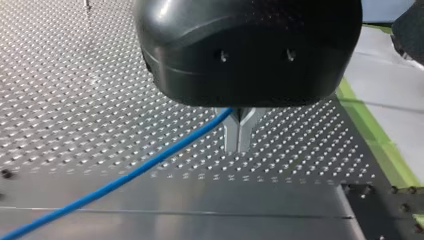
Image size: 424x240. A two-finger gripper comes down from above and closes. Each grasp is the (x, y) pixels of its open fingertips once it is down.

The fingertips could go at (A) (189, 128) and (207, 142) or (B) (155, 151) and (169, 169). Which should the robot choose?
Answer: B

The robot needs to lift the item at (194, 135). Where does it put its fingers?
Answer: [[154, 153], [168, 169]]

